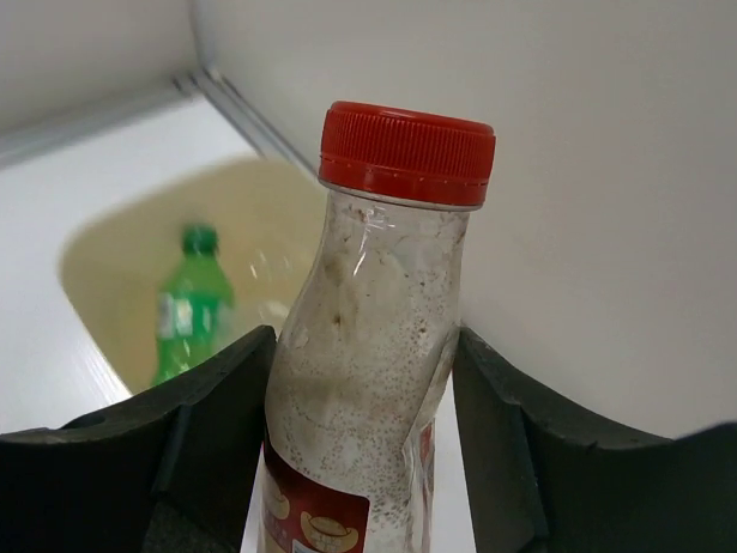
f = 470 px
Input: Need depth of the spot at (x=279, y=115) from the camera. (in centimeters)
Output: 74.1
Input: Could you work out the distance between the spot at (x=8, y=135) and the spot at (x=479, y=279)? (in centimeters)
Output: 68.1
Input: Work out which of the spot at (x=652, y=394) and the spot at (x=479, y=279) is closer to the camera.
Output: spot at (x=652, y=394)
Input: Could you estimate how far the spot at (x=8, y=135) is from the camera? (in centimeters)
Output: 66.9
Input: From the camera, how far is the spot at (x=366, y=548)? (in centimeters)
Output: 11.7
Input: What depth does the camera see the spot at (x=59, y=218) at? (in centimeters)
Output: 61.7
